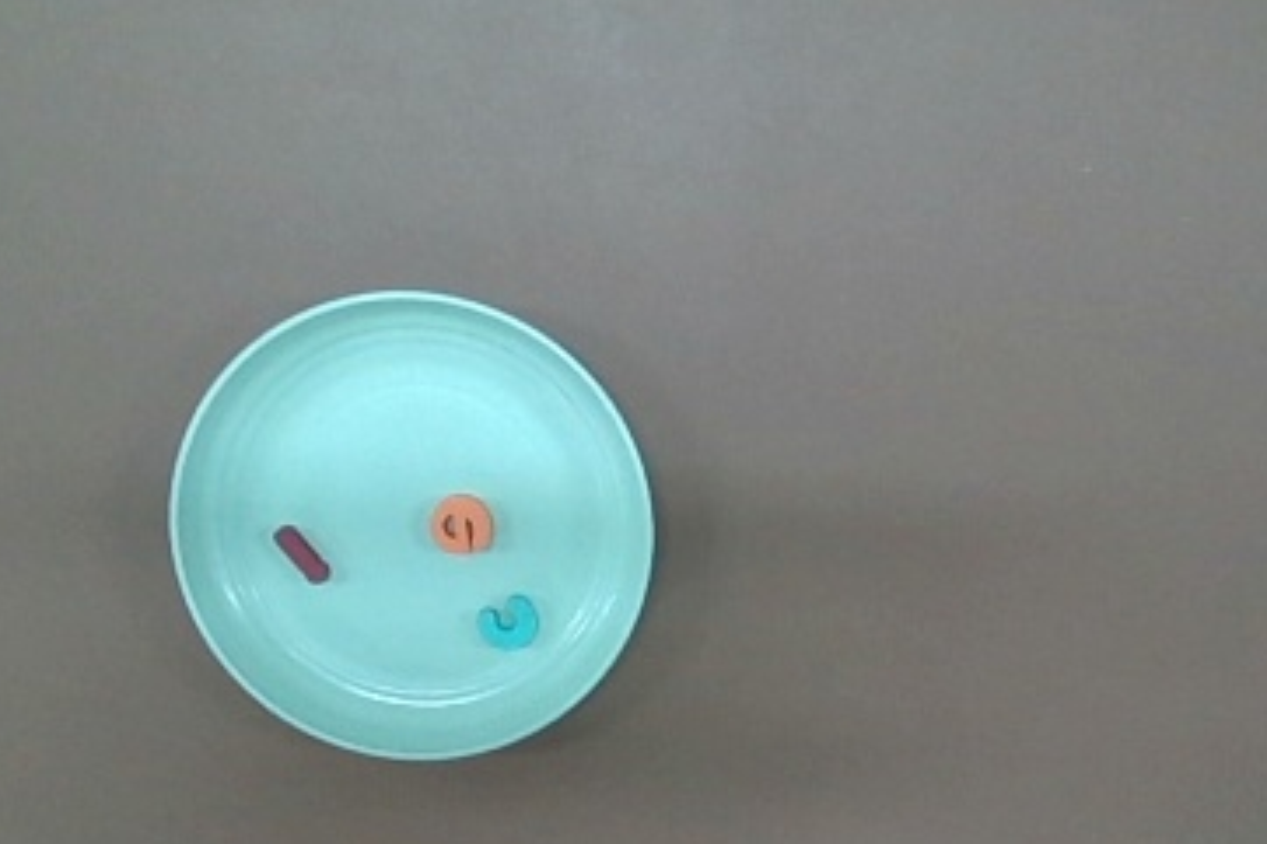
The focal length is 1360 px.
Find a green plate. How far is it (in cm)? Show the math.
Pixel: (372, 407)
Opposite edges: (173, 525), (652, 525)
Size in pixels = 652 − 173 = 479 px
True size ≈ 19.7 cm
Depth = focal length × true size ÷ size in pixels = 1360 × 19.7 ÷ 479 = 55.9 cm
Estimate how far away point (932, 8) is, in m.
0.542
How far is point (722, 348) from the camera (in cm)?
57.4
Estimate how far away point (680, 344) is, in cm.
57.3
